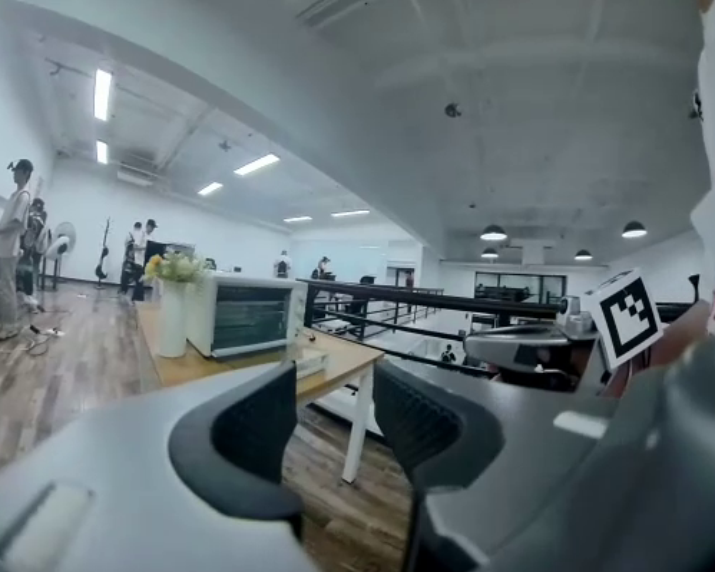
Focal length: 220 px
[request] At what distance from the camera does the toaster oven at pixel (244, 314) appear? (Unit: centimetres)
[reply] 69.8 centimetres
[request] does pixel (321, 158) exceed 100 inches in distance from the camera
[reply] No
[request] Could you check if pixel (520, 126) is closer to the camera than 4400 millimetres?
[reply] Yes
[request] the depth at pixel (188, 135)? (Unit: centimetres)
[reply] 276.6 centimetres
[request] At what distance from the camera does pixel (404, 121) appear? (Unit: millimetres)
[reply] 2633 millimetres
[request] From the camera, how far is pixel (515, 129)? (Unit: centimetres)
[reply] 234.4 centimetres
